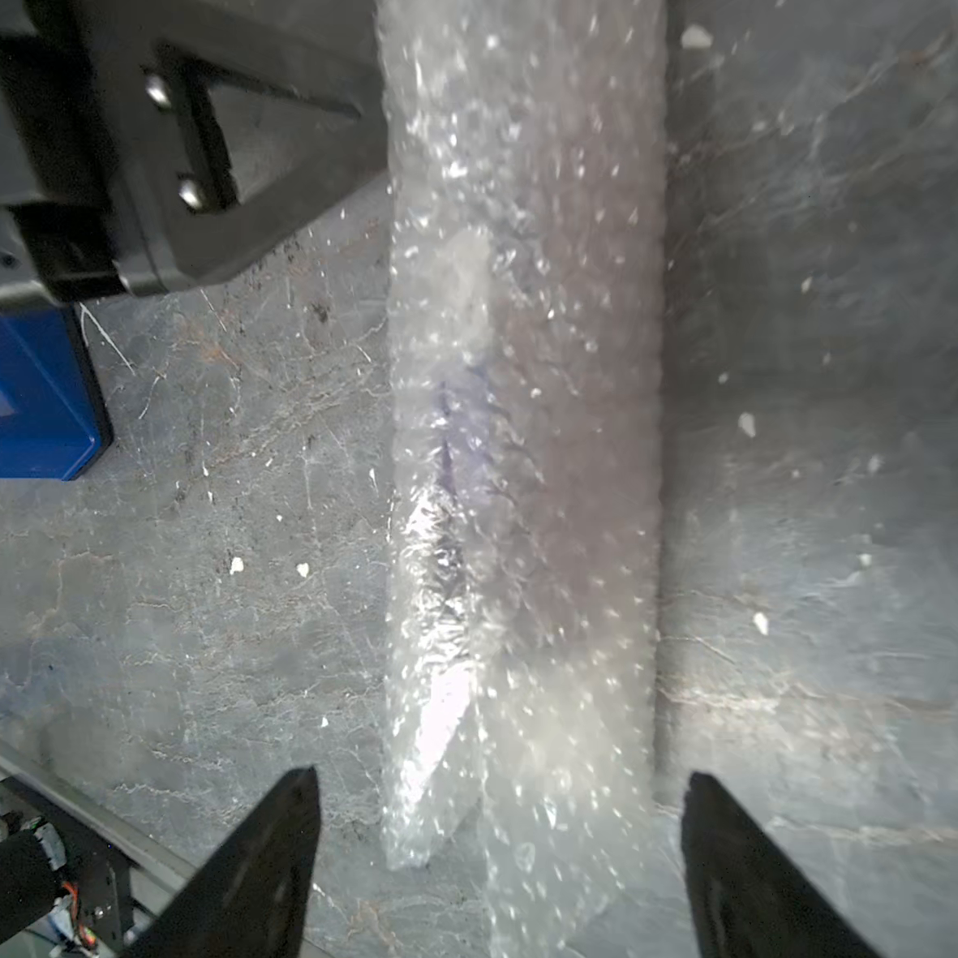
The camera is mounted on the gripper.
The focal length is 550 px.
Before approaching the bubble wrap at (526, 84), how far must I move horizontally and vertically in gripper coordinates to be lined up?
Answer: 0.003m to the right, 0.109m up
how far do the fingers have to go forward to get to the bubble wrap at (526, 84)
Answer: approx. 0.091m
